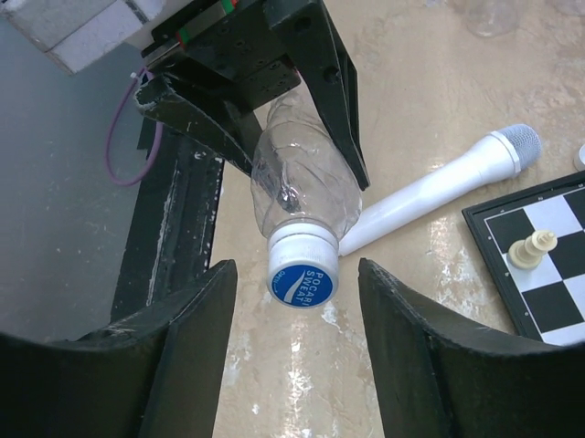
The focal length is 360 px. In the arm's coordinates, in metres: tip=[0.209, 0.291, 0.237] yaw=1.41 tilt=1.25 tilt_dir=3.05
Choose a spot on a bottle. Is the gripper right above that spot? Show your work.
Bottle: pixel (305, 189)
Spot straight below the gripper: (296, 267)
Error right in the picture ≈ 0.003 m
Error up in the picture ≈ 0.039 m
Picture right, in the arm's axes = (cos(yaw), sin(yaw)) = (cos(1.41), sin(1.41)) = (0.160, 0.987)
Picture up, in the arm's axes = (-sin(yaw), cos(yaw)) = (-0.987, 0.160)
Move = error right * picture right + error up * picture up = 0.003 * (0.160, 0.987) + 0.039 * (-0.987, 0.160) = (-0.038, 0.009) m
New position = tip + move = (0.209, 0.291) + (-0.038, 0.009) = (0.171, 0.300) m
Length of the move = sqrt((-0.038)^2 + 0.009^2) = 0.039 m
Lined up (within 0.02 m)? 0.039 >= 0.02, so no
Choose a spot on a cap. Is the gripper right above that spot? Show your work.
Cap: pixel (303, 259)
Spot straight below the gripper: (296, 267)
Error right in the picture ≈ 0.005 m
Error up in the picture ≈ 0.001 m
Picture right, in the arm's axes = (cos(yaw), sin(yaw)) = (cos(1.41), sin(1.41)) = (0.160, 0.987)
Picture up, in the arm's axes = (-sin(yaw), cos(yaw)) = (-0.987, 0.160)
Move = error right * picture right + error up * picture up = 0.005 * (0.160, 0.987) + 0.001 * (-0.987, 0.160) = (0.000, 0.005) m
New position = tip + move = (0.209, 0.291) + (0.000, 0.005) = (0.209, 0.296) m
Length of the move = sqrt(0.000^2 + 0.005^2) = 0.005 m
Lined up (within 0.02 m)? 0.005 < 0.02, so yes
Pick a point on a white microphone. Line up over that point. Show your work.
White microphone: pixel (506, 151)
Spot straight below the gripper: (296, 267)
Error right in the picture ≈ 0.154 m
Error up in the picture ≈ 0.139 m
Picture right, in the arm's axes = (cos(yaw), sin(yaw)) = (cos(1.41), sin(1.41)) = (0.160, 0.987)
Picture up, in the arm's axes = (-sin(yaw), cos(yaw)) = (-0.987, 0.160)
Move = error right * picture right + error up * picture up = 0.154 * (0.160, 0.987) + 0.139 * (-0.987, 0.160) = (-0.113, 0.174) m
New position = tip + move = (0.209, 0.291) + (-0.113, 0.174) = (0.096, 0.465) m
Length of the move = sqrt((-0.113)^2 + 0.174^2) = 0.207 m
Lined up already (within 0.02 m)? 0.207 >= 0.02, so no
